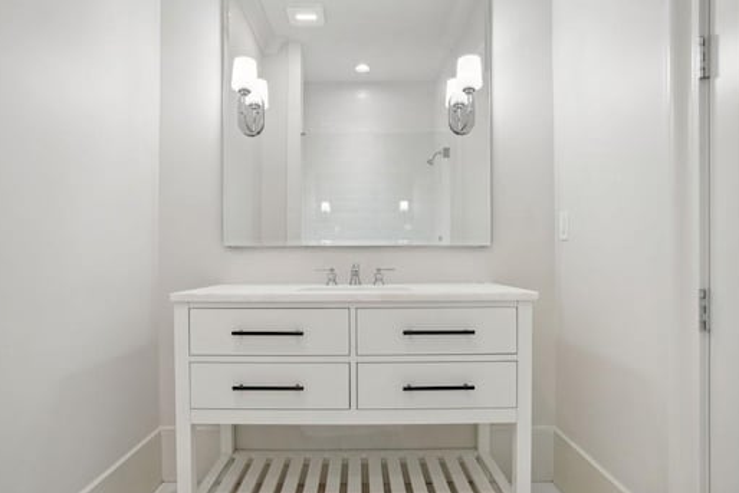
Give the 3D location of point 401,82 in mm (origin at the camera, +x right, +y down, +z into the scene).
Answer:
(134, -685, 2066)

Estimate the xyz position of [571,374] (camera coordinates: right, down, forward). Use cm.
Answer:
(78, 50, 190)

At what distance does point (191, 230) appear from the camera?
2.03m

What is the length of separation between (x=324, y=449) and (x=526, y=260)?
1.16 m

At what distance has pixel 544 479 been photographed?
2025 millimetres

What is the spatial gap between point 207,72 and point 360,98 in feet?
2.13

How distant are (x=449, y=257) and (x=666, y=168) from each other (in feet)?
2.97

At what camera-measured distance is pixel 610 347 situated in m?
1.60

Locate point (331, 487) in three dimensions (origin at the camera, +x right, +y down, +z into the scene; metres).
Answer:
(-0.13, 0.83, 1.65)

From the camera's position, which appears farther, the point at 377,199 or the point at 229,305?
the point at 377,199

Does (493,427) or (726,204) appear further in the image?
(493,427)

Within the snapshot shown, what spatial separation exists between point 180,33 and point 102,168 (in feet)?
2.55

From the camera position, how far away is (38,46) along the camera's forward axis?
1284mm

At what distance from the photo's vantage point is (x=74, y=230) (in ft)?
4.67

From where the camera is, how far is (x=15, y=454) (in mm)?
1158

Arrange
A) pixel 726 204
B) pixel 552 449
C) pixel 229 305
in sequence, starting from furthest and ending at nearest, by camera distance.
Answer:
pixel 552 449 → pixel 229 305 → pixel 726 204

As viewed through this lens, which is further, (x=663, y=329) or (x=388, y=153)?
(x=388, y=153)

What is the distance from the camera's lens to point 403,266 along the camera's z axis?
206 cm

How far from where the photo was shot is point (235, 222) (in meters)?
2.04

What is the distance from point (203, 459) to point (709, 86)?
2132 millimetres

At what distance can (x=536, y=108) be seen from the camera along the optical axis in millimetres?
2073

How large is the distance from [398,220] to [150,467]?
1.40 metres

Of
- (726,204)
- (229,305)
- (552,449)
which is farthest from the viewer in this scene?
(552,449)
